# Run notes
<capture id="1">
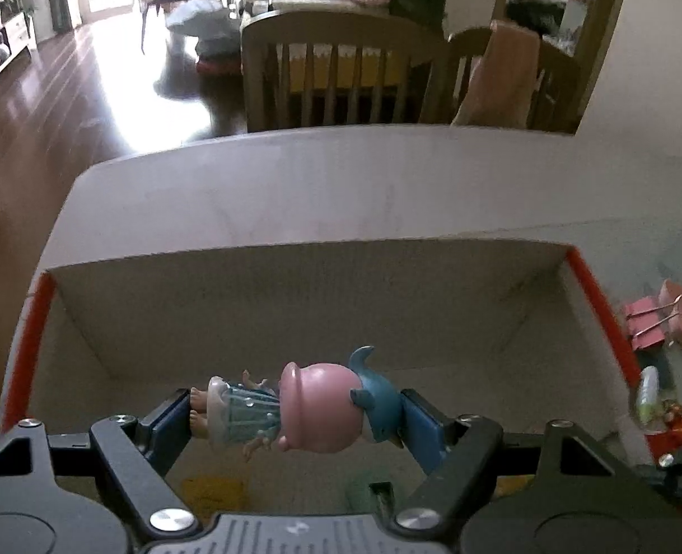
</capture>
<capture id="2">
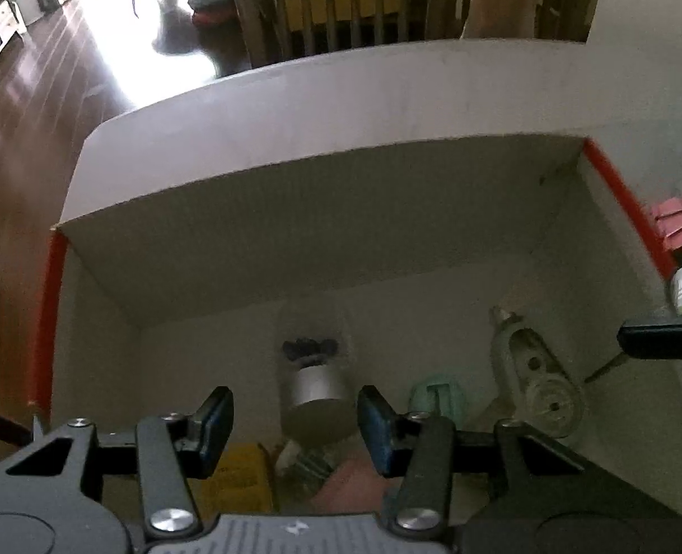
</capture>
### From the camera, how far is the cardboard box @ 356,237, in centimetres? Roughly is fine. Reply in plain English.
24 centimeters or so.

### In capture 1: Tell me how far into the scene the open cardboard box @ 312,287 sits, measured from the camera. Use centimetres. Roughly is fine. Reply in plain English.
Roughly 21 centimeters from the viewpoint.

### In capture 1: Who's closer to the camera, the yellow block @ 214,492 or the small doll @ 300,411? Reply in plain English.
Should be the small doll.

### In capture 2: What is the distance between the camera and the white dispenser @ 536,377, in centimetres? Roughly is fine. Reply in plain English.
Estimated at 22 centimeters.

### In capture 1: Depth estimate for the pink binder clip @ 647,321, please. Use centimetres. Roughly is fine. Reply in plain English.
I'd estimate 31 centimeters.

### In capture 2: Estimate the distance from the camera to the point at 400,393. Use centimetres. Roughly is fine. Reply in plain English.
Looks like 24 centimeters.

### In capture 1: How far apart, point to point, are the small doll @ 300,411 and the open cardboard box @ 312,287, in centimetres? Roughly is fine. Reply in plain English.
Close to 9 centimeters.

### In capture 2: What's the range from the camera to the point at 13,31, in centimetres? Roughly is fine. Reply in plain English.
It's about 240 centimeters away.

